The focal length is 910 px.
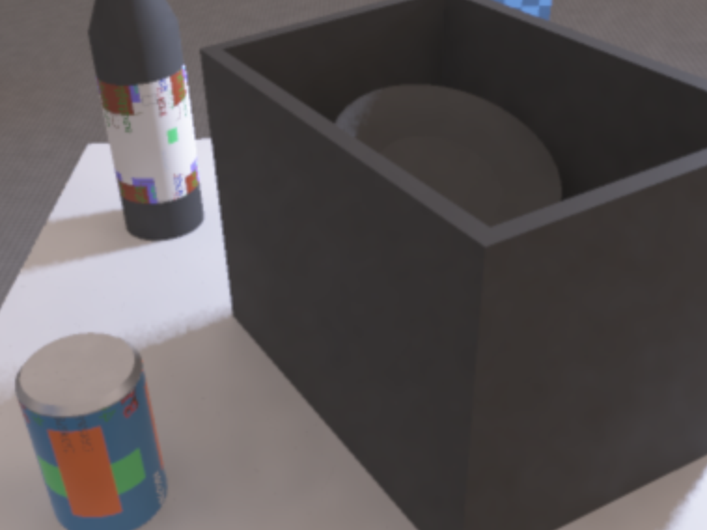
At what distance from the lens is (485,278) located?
403 millimetres

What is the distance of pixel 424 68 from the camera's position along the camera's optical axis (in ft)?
2.309

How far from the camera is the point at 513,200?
23.48 inches

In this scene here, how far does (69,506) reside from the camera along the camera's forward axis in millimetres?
517

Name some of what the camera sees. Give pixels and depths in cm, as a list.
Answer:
- can (94, 433): 48.5 cm
- bottle (140, 79): 74.5 cm

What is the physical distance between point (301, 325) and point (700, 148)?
0.256m

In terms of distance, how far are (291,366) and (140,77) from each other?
280mm

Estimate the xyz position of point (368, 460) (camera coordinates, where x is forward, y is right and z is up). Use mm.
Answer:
(574, 9, -124)

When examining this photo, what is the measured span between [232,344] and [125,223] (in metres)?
0.212

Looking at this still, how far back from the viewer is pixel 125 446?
50.3 centimetres

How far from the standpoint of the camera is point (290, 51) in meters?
0.634

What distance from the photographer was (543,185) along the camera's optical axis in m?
0.599

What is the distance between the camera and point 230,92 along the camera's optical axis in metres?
0.585

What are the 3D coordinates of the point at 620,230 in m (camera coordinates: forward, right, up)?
(0.436, 0.120, 0.015)
